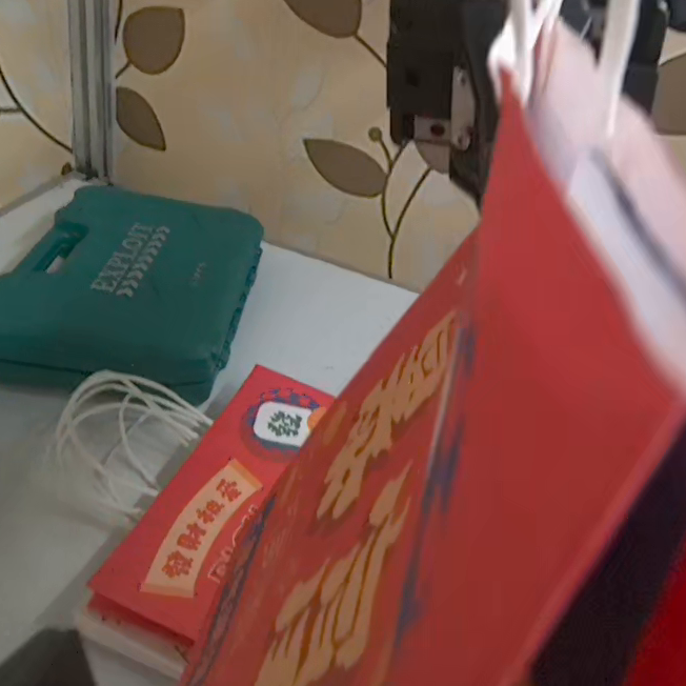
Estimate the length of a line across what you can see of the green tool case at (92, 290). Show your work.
True span ≈ 19.0 cm
Edges: (5, 274), (238, 319)
Span in the image = √((238 − 5)² + (319 − 274)²) = 237 px
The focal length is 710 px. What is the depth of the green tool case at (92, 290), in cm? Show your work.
Depth = focal length × true span / span in the image = 710 × 19.0 / 237 = 56.9 cm
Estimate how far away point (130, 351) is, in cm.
54.7
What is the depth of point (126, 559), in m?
0.428
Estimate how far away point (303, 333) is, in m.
0.689
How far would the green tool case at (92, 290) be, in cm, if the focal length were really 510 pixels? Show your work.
Depth = focal length × true span / span in the image = 510 × 19.0 / 237 = 40.9 cm
